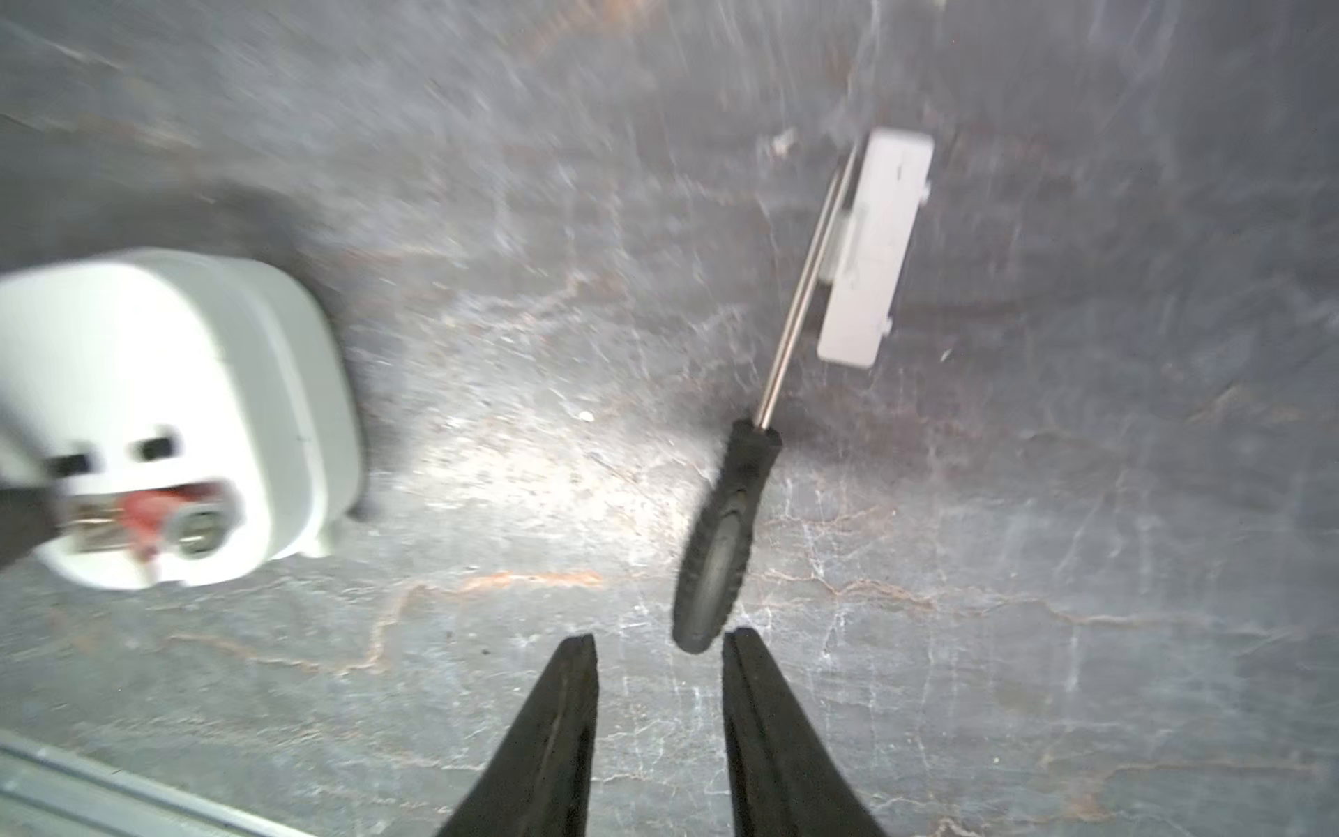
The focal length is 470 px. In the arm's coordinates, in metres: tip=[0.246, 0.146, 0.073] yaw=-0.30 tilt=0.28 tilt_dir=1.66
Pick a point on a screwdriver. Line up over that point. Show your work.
Screwdriver: at (716, 535)
Going straight down, the gripper lands at: (683, 525)
Error right in the picture ≈ 0.011 m
Error up in the picture ≈ 0.000 m
Picture right, in the arm's axes = (cos(yaw), sin(yaw)) = (cos(-0.30), sin(-0.30)) = (0.955, -0.296)
Picture up, in the arm's axes = (-sin(yaw), cos(yaw)) = (0.296, 0.955)
Move = error right × picture right + error up × picture up = 0.011 × (0.955, -0.296) + 0.000 × (0.296, 0.955) = (0.011, -0.003) m
New position = tip + move = (0.246, 0.146) + (0.011, -0.003) = (0.257, 0.143) m
Distance to move = √(0.011² + (-0.003)²) = 0.011 m
Lined up already (within 0.02 m)? 0.011 < 0.02, so yes
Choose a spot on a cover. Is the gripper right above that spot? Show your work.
Cover: at (873, 245)
Going straight down, the gripper lands at: (683, 525)
Error right in the picture ≈ 0.053 m
Error up in the picture ≈ 0.083 m
Picture right, in the arm's axes = (cos(yaw), sin(yaw)) = (cos(-0.30), sin(-0.30)) = (0.955, -0.296)
Picture up, in the arm's axes = (-sin(yaw), cos(yaw)) = (0.296, 0.955)
Move = error right × picture right + error up × picture up = 0.053 × (0.955, -0.296) + 0.083 × (0.296, 0.955) = (0.075, 0.064) m
New position = tip + move = (0.246, 0.146) + (0.075, 0.064) = (0.321, 0.210) m
Distance to move = √(0.075² + 0.064²) = 0.099 m
Lined up (within 0.02 m)? 0.099 ≥ 0.02, so no
